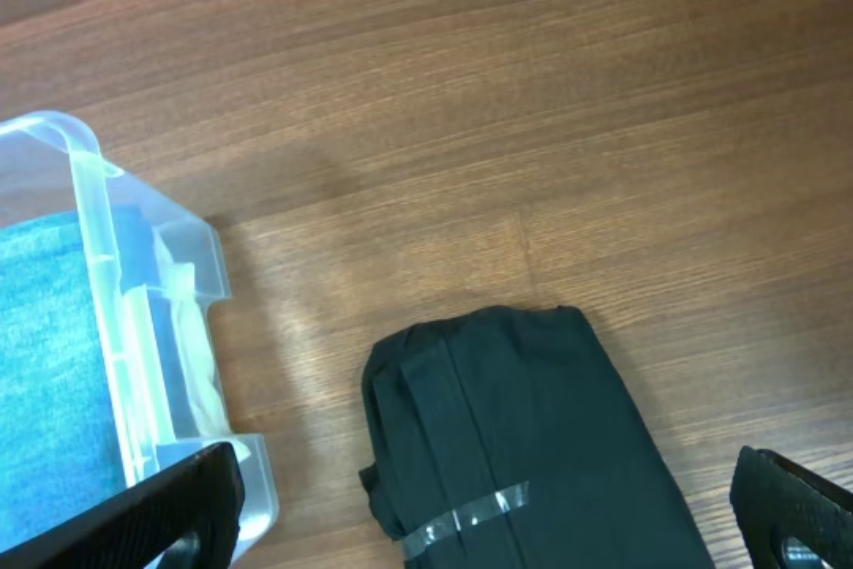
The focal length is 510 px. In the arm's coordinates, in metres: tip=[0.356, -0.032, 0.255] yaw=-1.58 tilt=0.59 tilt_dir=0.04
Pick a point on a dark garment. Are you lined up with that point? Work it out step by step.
Dark garment: pixel (501, 410)
Going straight down, the gripper lands at: (513, 398)
Error right in the image ≈ -0.007 m
Error up in the image ≈ -0.007 m
Image right, in the arm's axes = (cos(yaw), sin(yaw)) = (cos(-1.58), sin(-1.58)) = (-0.009, -1.000)
Image up, in the arm's axes = (-sin(yaw), cos(yaw)) = (1.000, -0.009)
Move = error right × image right + error up × image up = -0.007 × (-0.009, -1.000) + (-0.007) × (1.000, -0.009) = (-0.007, 0.007) m
Goal = tip + move = (0.356, -0.032) + (-0.007, 0.007) = (0.349, -0.025) m
Distance to move = √((-0.007)² + 0.007²) = 0.010 m
Lined up (within 0.02 m)? 0.010 < 0.02, so yes
